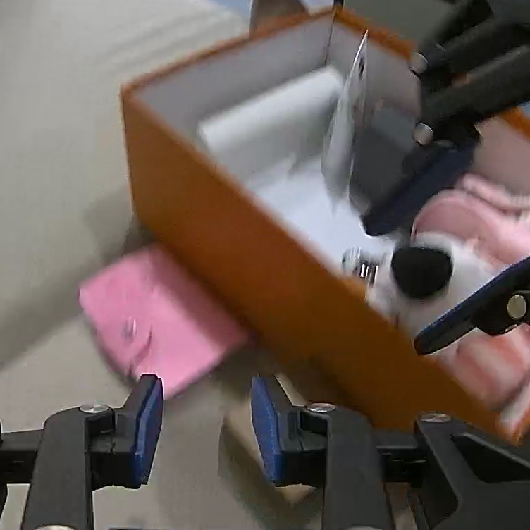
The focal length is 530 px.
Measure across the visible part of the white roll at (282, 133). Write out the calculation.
Real span ≈ 5.8 cm
Endpoints: (264, 92), (293, 158)
Span in pixels = √((293 - 264)² + (158 - 92)²) = 72 px
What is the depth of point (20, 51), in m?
0.54
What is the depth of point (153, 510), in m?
0.28
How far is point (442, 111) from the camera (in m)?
0.19
